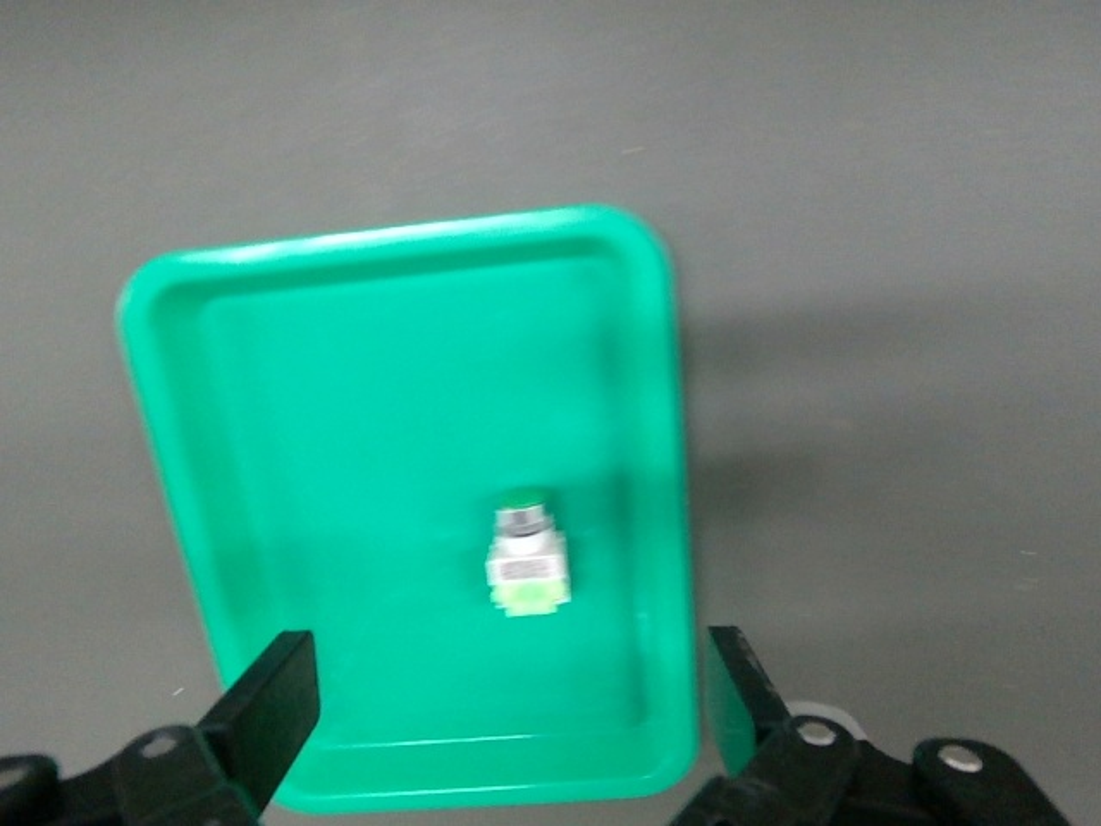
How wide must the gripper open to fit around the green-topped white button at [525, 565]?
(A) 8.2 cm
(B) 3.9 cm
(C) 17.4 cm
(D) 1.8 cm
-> B
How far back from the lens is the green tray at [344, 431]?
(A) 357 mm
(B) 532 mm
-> A
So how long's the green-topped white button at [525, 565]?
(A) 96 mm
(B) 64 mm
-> B
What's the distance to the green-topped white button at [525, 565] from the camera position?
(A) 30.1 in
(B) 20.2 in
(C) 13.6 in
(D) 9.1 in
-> C
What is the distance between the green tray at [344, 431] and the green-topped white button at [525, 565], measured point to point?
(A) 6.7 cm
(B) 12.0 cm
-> B
